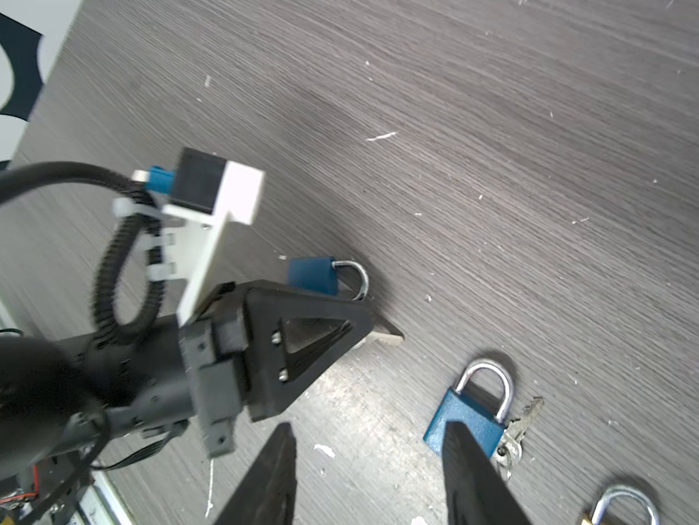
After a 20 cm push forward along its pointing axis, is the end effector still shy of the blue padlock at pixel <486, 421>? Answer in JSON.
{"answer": false}
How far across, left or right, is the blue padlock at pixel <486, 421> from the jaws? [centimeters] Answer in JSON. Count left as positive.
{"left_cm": -6.9}
